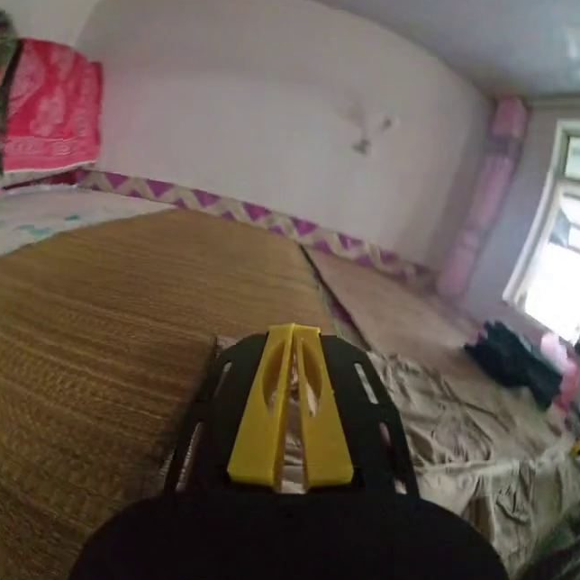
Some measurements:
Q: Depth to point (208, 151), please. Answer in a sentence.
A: The camera is 1.86 metres from point (208, 151).
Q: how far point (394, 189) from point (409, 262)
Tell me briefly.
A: Best guess: 0.74 metres.
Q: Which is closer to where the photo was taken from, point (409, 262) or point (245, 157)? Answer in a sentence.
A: Pretty sure it's point (245, 157).
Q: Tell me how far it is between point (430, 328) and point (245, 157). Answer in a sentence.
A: The distance is about 1.83 metres.
